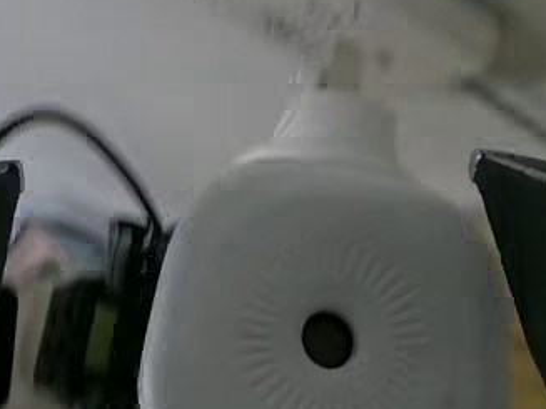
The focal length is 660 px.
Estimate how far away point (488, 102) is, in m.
0.33
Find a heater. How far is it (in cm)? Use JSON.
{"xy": [328, 336], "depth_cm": 8.7}
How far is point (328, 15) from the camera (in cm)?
28.4
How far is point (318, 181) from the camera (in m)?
0.09
